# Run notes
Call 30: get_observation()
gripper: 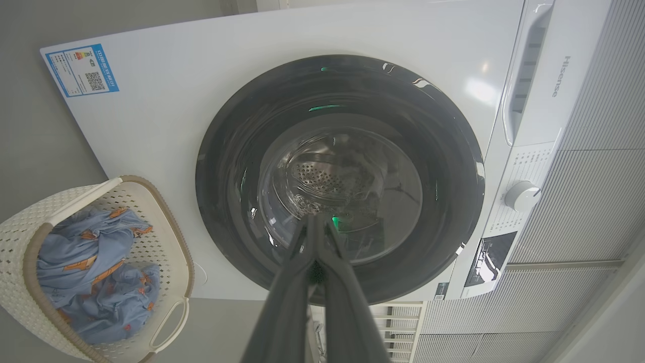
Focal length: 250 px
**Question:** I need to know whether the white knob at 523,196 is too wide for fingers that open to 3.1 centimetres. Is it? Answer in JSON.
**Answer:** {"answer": true}

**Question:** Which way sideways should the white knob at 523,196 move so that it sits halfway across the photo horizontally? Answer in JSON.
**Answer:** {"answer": "left"}

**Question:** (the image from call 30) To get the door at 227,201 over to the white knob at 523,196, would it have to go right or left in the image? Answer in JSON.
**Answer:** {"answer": "right"}

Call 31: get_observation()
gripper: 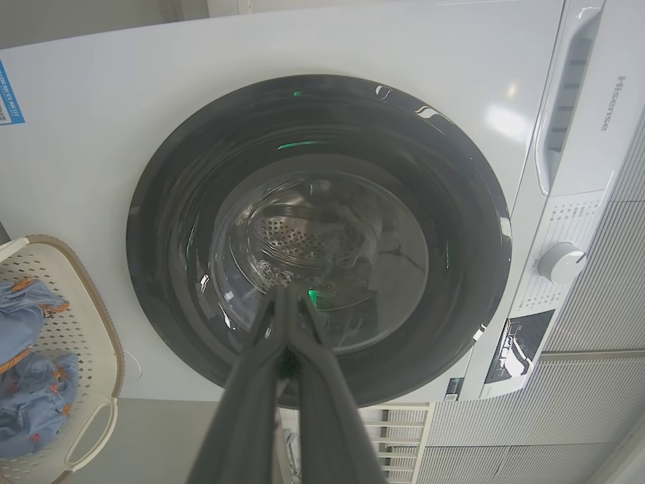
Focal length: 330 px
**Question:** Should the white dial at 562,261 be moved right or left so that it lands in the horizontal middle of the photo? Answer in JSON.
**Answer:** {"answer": "left"}

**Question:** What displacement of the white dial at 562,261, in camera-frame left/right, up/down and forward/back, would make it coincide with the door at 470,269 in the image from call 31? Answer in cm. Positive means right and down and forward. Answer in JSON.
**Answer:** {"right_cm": -12.2, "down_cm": 0.7, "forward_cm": -0.9}

